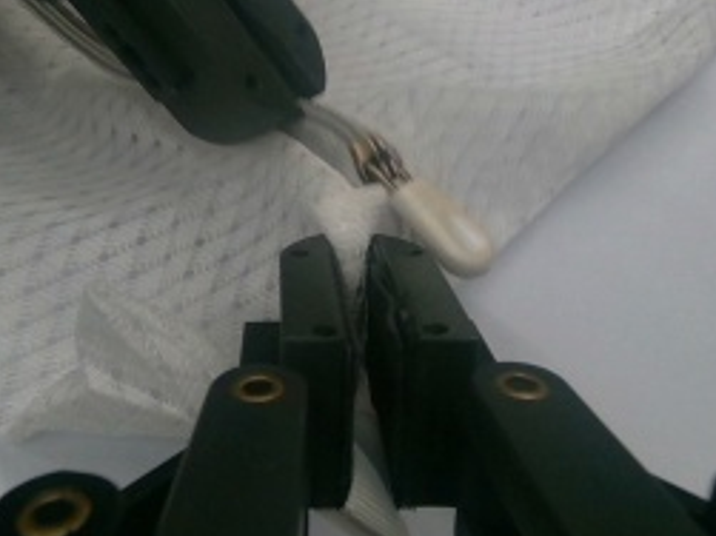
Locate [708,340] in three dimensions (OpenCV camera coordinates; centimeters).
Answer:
(8.7, 1.8, 16.5)

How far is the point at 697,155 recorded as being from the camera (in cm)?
19.6

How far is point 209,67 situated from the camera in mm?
118

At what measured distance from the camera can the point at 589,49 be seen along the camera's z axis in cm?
18.4

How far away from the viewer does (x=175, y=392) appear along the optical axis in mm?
98

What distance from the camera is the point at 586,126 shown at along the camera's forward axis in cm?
16.4

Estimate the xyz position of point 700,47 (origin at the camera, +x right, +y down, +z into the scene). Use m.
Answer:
(0.106, -0.069, 0.201)

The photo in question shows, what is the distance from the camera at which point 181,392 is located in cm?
9.8

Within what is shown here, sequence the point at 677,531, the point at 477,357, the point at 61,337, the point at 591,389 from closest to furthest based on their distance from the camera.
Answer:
1. the point at 677,531
2. the point at 477,357
3. the point at 61,337
4. the point at 591,389

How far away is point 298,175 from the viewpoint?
119 mm

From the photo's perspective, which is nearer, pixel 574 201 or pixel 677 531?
pixel 677 531

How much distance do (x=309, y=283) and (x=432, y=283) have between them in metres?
0.02

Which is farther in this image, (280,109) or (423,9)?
(423,9)

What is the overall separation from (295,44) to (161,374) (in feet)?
0.23

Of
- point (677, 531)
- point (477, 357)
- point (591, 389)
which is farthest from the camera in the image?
point (591, 389)

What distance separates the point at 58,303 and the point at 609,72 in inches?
6.08

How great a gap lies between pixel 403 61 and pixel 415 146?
1.39 inches

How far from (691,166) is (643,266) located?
0.142ft

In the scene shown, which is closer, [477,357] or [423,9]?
[477,357]

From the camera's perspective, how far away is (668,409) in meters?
0.15

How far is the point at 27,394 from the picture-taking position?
0.327ft

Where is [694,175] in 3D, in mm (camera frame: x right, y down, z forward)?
(99, -28, 192)

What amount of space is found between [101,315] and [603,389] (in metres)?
0.12
